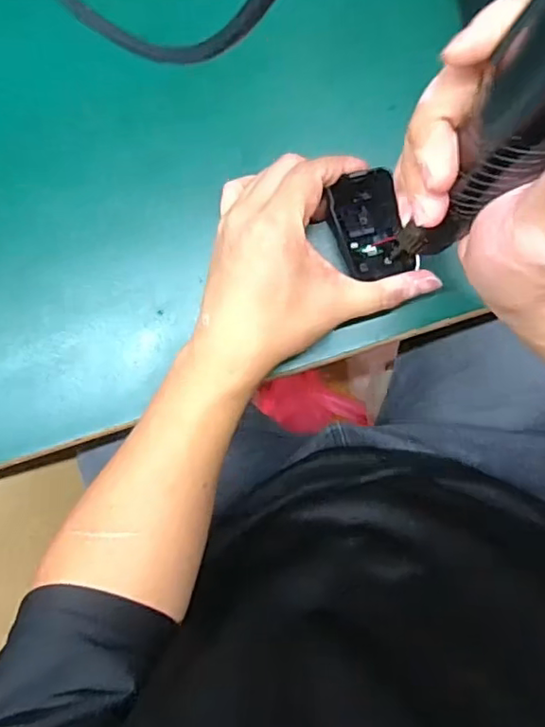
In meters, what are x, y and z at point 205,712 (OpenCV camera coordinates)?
(-0.032, 0.162, 0.291)

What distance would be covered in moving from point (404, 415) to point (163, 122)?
13.93 inches

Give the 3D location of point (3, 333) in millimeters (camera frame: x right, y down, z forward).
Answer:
(-194, -22, 423)

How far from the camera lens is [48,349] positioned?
1.390 feet

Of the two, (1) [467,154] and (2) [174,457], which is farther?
(2) [174,457]

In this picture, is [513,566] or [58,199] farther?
[58,199]

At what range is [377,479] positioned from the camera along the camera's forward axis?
0.487 m

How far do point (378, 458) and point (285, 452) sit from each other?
88mm

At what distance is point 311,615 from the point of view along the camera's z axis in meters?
0.345

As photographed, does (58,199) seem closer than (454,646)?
No

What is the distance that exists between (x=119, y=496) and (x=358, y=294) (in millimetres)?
185

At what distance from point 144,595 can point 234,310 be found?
0.564 feet

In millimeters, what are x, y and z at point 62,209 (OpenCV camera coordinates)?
(-148, -109, 409)

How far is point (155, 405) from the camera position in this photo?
14.90 inches

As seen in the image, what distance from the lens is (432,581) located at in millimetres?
345

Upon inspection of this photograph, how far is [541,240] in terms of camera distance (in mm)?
212

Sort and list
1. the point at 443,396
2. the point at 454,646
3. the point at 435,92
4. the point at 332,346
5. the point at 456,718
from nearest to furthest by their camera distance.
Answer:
1. the point at 435,92
2. the point at 456,718
3. the point at 454,646
4. the point at 332,346
5. the point at 443,396

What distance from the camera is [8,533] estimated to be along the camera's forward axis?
589 millimetres

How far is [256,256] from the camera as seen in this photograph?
332 millimetres

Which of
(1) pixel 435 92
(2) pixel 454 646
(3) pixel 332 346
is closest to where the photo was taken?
(1) pixel 435 92

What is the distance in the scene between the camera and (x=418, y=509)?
43.2 centimetres

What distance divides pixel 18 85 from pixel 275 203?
213 millimetres

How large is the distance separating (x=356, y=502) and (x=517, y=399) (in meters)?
0.172
